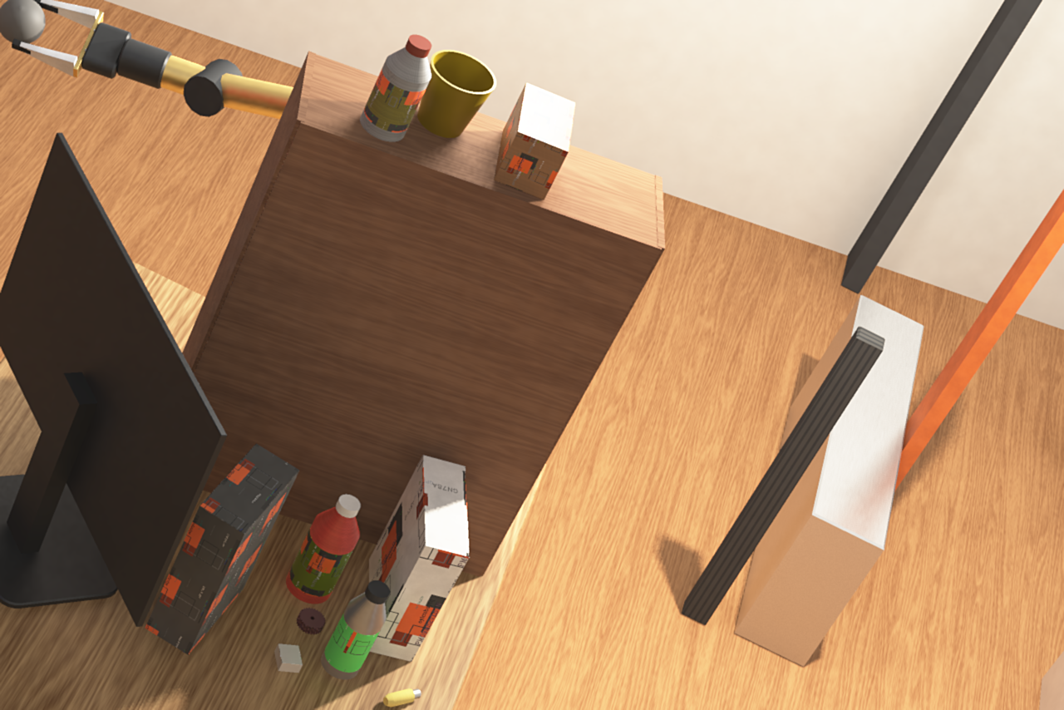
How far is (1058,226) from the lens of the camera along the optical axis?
4.707 metres

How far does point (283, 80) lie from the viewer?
5.799 metres

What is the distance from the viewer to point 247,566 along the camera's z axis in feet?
10.564

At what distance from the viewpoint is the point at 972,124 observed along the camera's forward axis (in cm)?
597.4

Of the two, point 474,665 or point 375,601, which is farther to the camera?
point 474,665

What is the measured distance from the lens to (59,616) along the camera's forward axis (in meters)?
3.138

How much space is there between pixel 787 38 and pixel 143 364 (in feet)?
10.381

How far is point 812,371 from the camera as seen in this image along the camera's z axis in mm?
5772

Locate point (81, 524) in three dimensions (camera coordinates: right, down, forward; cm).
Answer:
(-59.2, 22.2, 325.9)

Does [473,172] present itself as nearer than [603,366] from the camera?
Yes

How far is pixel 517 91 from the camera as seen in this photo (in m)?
5.911

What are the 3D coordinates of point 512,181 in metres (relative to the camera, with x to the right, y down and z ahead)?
(-0.025, -0.217, 3.109)

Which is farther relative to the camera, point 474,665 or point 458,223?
point 474,665

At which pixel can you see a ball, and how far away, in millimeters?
[22,20], 3435 millimeters

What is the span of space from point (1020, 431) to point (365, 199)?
10.397 ft

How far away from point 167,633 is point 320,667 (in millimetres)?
213

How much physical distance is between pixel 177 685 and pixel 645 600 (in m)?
1.922

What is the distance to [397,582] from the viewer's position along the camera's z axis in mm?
3267
